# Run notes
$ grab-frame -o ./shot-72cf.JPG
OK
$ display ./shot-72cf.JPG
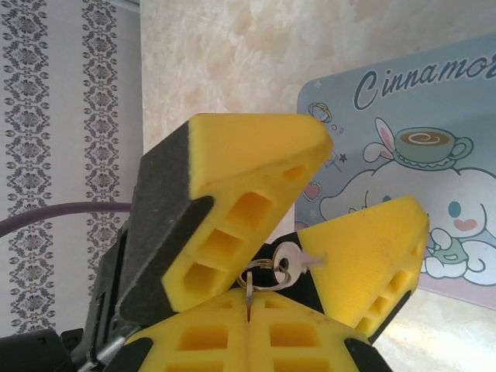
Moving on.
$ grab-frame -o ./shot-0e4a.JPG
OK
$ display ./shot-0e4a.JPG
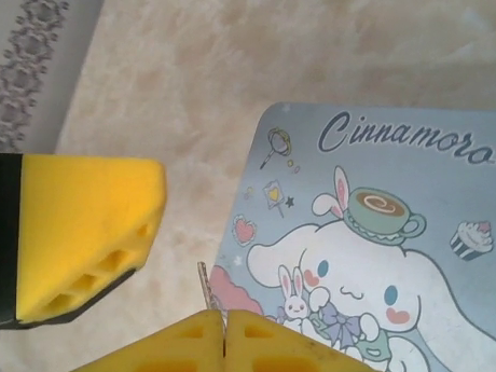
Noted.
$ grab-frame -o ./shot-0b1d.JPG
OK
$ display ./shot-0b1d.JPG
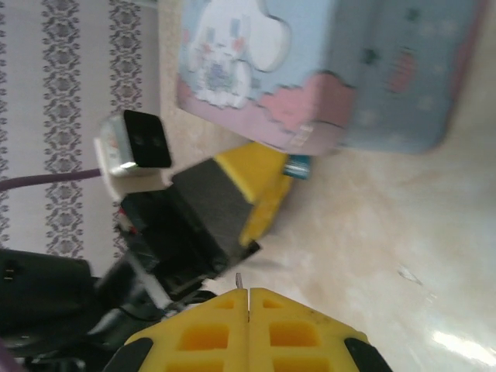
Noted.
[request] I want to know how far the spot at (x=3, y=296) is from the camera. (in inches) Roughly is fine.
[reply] 7 inches
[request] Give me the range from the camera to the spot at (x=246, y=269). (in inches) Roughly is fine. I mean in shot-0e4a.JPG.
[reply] 9 inches
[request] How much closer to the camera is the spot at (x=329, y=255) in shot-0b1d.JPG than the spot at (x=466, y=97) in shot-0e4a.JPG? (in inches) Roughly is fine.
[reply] 2 inches
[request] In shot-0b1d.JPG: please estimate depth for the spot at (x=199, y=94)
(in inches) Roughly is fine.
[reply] 7 inches
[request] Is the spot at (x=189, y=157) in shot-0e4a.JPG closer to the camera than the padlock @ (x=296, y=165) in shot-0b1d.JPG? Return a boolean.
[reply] false
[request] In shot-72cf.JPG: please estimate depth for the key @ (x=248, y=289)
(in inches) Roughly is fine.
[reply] 3 inches
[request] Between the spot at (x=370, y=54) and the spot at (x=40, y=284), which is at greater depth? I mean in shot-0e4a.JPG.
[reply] the spot at (x=370, y=54)
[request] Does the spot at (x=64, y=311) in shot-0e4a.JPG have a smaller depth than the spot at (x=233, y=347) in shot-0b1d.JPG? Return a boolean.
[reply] false
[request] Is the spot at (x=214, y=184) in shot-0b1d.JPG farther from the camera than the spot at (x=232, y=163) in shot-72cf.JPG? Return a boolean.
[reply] true
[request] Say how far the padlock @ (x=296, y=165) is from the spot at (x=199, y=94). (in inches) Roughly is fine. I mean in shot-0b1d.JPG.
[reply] 3 inches
